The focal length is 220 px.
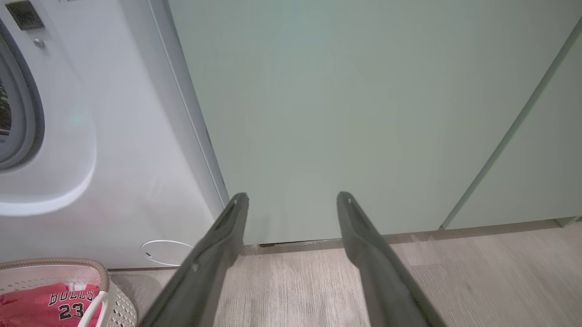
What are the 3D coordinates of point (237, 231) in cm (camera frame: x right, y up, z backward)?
(-2.1, -1.9, -8.5)

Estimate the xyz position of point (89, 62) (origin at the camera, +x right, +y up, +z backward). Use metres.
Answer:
(-0.189, 0.113, -0.199)

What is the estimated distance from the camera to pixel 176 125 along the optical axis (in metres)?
0.259

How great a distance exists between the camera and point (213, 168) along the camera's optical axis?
0.324 metres

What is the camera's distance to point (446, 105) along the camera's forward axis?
27.2 centimetres

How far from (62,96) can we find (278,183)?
0.278 meters

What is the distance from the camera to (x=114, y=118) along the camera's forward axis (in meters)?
0.239

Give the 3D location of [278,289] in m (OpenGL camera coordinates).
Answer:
(-0.028, -0.234, -0.486)

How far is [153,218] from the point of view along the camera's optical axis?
0.364 meters

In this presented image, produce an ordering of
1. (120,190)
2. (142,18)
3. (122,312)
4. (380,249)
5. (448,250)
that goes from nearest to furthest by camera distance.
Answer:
(380,249)
(142,18)
(120,190)
(122,312)
(448,250)

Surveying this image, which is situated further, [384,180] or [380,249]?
[384,180]

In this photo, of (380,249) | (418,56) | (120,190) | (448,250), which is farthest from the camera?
(448,250)

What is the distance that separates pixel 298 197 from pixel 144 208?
245 millimetres

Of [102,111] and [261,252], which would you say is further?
[261,252]

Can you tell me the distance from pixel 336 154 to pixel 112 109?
27.0 centimetres

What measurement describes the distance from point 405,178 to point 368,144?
4.07 inches

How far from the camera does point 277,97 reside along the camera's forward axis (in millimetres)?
251

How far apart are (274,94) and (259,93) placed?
17 mm

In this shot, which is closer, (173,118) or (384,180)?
(173,118)

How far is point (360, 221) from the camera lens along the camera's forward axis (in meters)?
0.086

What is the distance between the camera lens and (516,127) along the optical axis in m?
0.304

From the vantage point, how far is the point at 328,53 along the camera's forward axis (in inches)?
8.78

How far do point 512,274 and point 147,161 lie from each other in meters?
0.758
